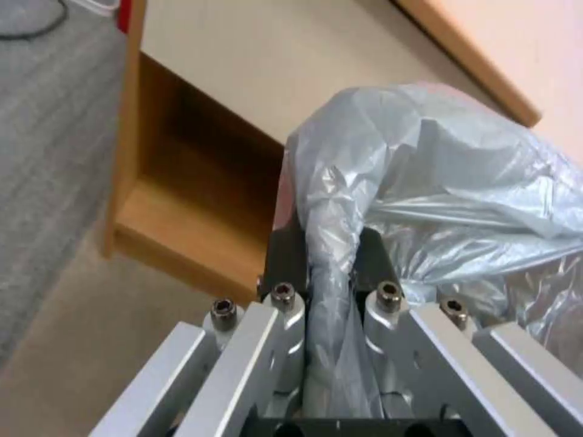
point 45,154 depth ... 19 inches.
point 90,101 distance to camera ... 23 inches.
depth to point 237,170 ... 24 inches.
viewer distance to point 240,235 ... 21 inches.
